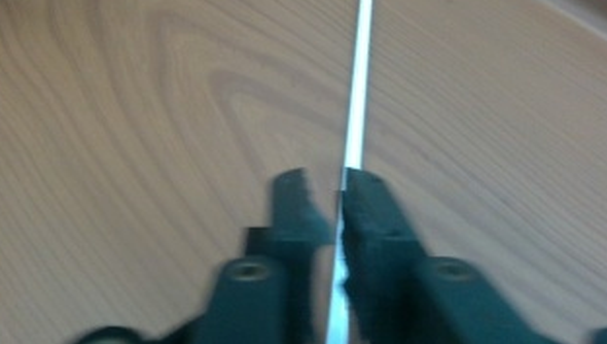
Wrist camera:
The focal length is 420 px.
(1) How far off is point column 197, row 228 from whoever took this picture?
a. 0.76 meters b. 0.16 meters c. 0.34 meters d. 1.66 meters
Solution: b.
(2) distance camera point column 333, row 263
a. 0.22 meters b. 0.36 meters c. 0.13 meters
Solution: c.
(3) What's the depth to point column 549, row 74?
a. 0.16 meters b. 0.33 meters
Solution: a.
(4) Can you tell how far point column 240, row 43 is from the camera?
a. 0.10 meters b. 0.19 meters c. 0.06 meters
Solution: b.
